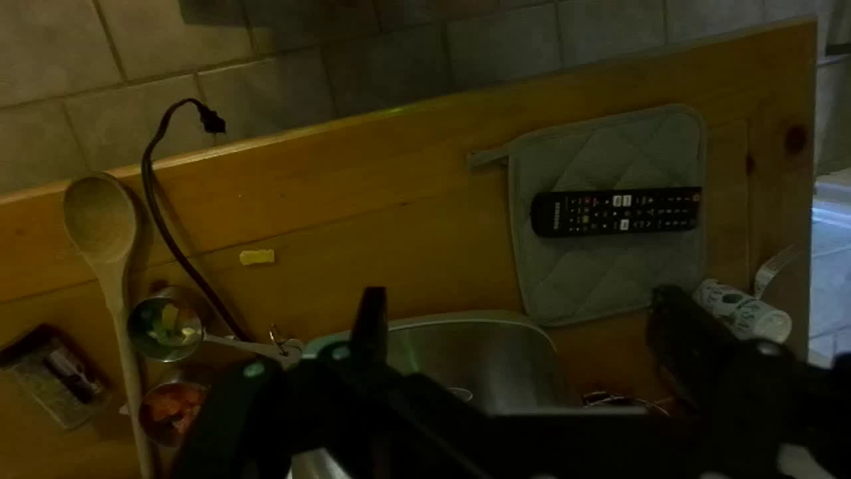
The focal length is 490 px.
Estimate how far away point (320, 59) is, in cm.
122.3
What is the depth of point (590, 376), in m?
0.552
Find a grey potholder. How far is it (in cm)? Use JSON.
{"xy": [589, 277], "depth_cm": 51.3}
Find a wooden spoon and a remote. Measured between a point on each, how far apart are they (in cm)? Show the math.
Wooden spoon: at (102, 220), depth ≈ 40.6 cm
Remote: at (613, 211), depth ≈ 47.3 cm
Gap across the image ≈ 45.0 cm
Depth gap = 47.3 − 40.6 = 6.7 cm
Distance = √(gap across the image² + depth gap²) = √(45.0² + 6.7²) = 45.5 cm
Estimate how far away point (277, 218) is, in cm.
44.1
